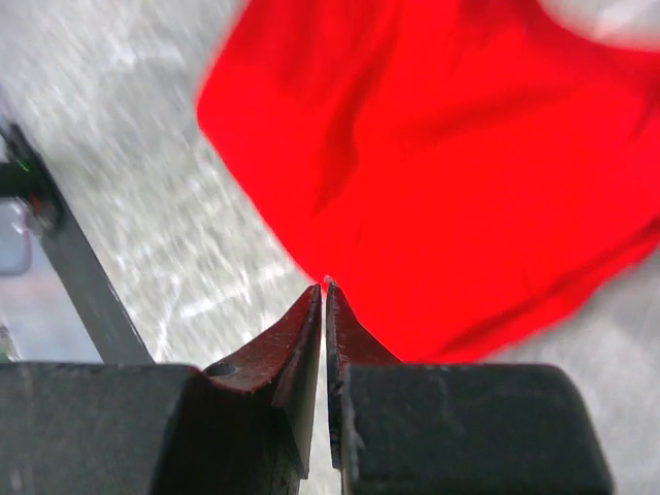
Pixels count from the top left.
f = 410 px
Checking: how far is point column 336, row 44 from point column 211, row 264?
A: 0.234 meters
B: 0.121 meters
A
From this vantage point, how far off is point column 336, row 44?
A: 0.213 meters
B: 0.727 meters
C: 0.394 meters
A
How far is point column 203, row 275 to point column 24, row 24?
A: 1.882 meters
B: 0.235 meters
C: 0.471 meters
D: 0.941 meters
C
